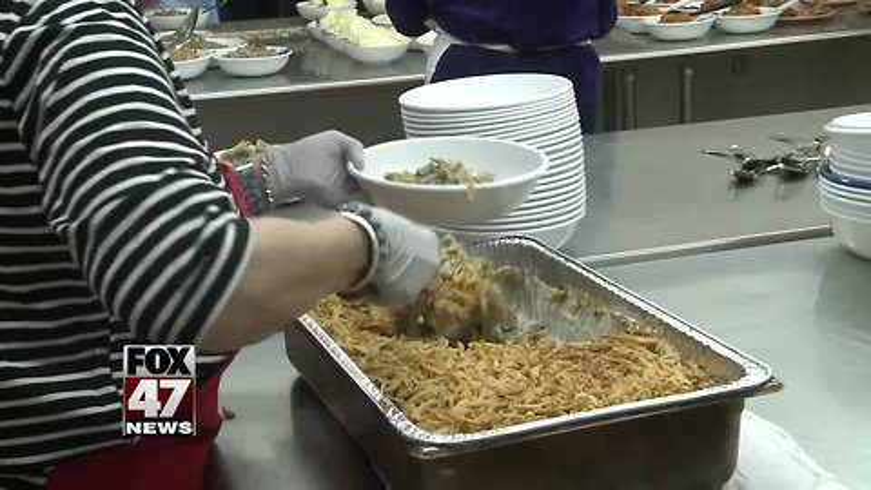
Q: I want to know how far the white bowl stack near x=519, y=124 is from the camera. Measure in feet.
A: 7.4
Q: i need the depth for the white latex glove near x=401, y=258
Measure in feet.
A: 5.8
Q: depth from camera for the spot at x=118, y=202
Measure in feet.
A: 5.1
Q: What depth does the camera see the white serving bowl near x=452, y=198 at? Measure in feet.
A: 6.6
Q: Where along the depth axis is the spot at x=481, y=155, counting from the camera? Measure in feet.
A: 7.1
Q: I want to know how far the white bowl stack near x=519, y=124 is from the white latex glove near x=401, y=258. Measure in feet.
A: 1.8
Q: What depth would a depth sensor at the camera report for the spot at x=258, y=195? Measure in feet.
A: 6.8
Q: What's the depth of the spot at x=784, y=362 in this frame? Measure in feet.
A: 6.6
